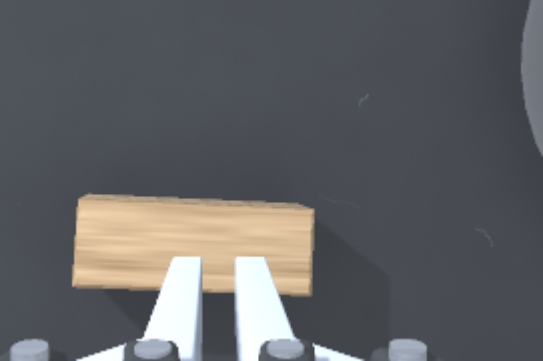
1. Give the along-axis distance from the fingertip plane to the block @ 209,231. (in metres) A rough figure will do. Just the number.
0.11
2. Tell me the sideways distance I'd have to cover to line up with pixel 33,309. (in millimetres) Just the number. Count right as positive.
-70
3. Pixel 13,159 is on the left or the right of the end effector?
left
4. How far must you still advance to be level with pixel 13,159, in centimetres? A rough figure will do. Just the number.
15
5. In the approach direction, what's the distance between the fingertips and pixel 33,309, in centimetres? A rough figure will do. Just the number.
14
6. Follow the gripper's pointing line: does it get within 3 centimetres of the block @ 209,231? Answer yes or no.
Yes
